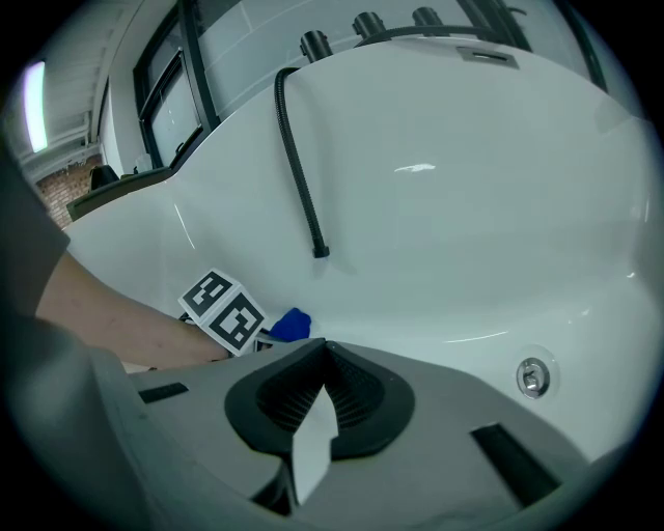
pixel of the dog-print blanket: not found
